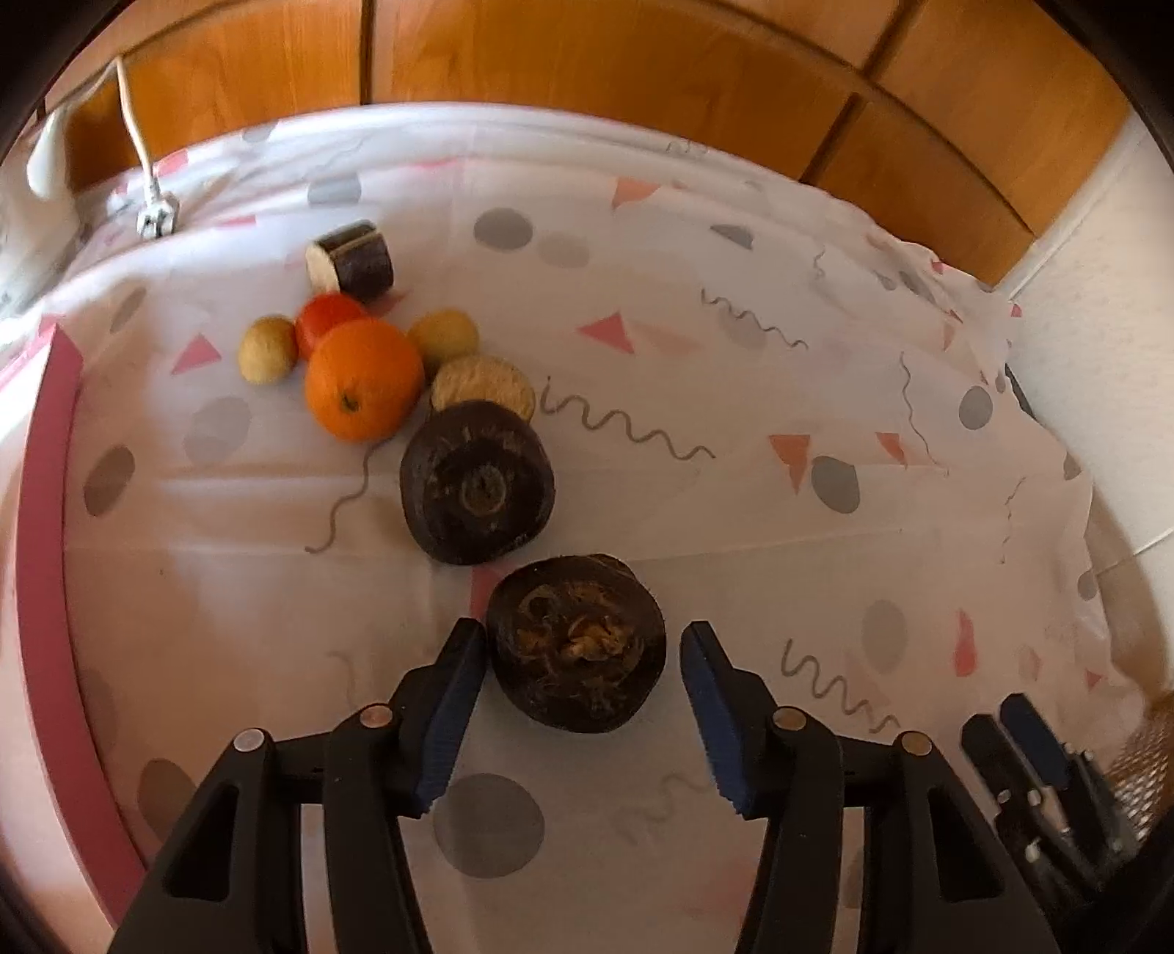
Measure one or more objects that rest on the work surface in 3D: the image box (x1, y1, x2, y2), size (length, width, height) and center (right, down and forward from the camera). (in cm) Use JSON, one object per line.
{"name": "dark brown round vegetable", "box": [486, 555, 666, 733], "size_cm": [4.5, 4.1, 2.5], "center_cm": [-0.3, 4.3, 10.9]}
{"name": "dark brown round vegetable", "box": [400, 401, 555, 565], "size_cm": [3.8, 3.3, 3.4], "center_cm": [-3.0, 0.5, 11.8]}
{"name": "orange fruit", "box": [305, 318, 424, 442], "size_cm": [3.6, 2.9, 3.2], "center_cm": [-6.8, -2.7, 12.6]}

